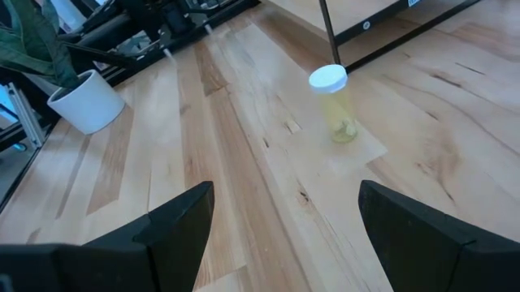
### How far would the fingers have to move in a straight line to touch the pale yellowish bottle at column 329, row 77, in inches? Format: JSON
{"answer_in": 4.3}

